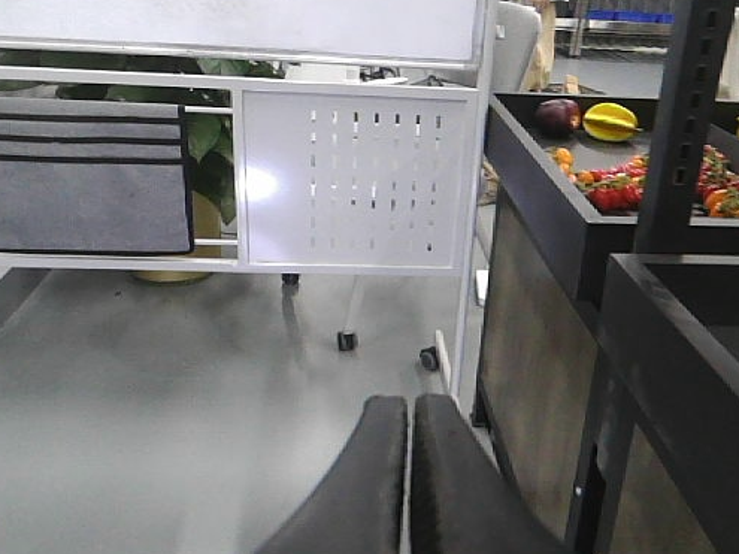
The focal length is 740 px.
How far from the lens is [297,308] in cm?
221.2

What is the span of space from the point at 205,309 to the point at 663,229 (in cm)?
163.5

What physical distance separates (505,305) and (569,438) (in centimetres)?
41.7

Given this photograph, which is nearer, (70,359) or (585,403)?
(585,403)

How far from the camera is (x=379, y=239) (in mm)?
1495

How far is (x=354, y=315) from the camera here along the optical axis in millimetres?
2045

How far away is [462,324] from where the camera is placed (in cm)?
156.2

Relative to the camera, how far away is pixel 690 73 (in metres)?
0.692

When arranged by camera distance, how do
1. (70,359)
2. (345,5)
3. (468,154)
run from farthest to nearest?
(70,359)
(468,154)
(345,5)

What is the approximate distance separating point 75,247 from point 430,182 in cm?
67.8

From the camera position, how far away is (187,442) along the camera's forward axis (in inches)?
64.77

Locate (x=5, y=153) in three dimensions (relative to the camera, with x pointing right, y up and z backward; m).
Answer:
(-0.641, 0.220, -1.352)

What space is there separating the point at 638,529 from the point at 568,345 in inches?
12.52

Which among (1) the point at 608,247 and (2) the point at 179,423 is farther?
(2) the point at 179,423

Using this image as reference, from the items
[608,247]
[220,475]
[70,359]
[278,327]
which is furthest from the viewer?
[278,327]

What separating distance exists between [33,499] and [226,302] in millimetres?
855

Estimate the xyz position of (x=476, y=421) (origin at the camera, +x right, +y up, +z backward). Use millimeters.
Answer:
(246, -333, -1697)

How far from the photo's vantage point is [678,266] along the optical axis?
73.1cm

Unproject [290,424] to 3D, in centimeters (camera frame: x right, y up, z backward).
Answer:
(-17.8, -33.4, -169.4)

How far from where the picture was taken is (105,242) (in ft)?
4.648

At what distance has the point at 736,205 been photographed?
1017 millimetres

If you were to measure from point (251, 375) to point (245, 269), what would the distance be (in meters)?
0.450
